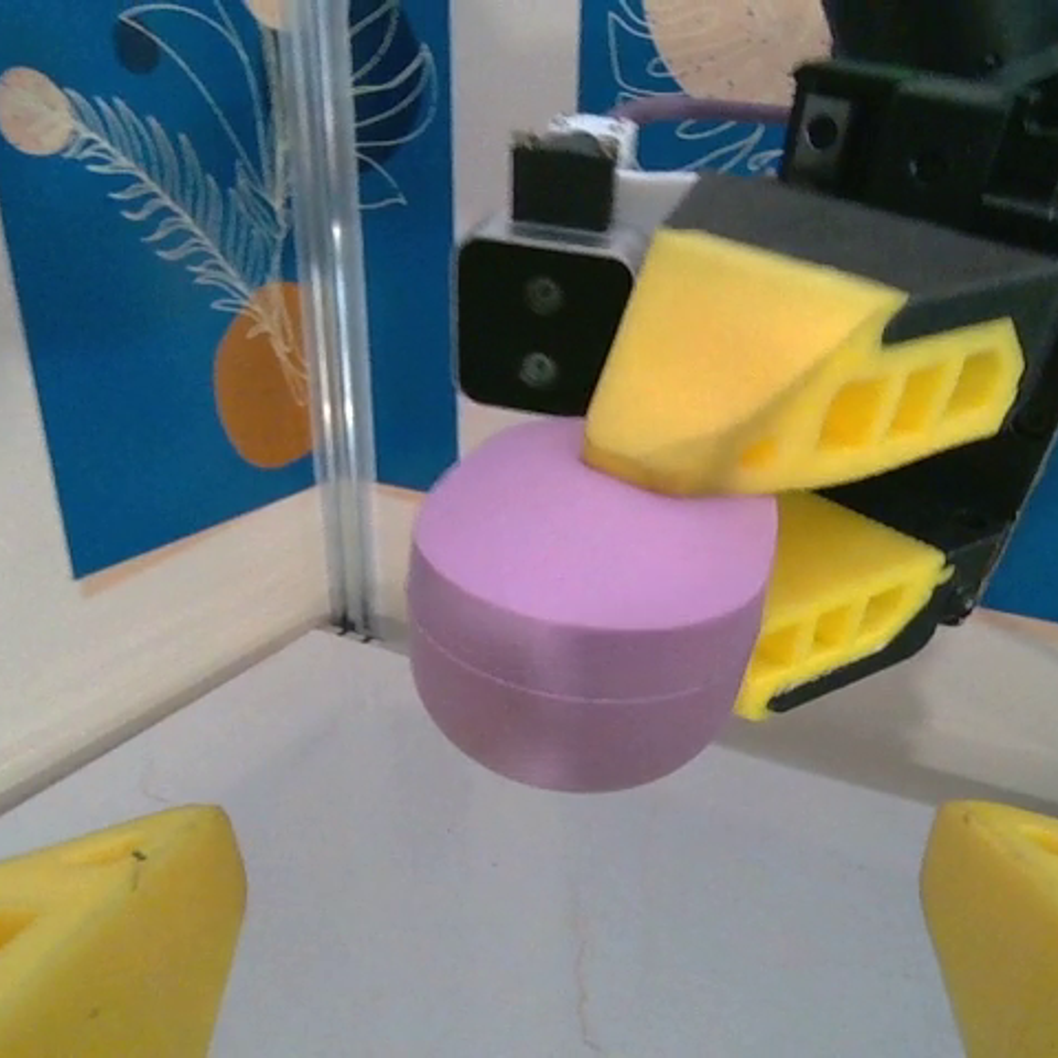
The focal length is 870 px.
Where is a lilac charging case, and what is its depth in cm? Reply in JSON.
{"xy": [589, 605], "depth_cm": 8.3}
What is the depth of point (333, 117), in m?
0.723
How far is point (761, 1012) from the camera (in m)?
0.444
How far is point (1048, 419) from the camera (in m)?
0.142
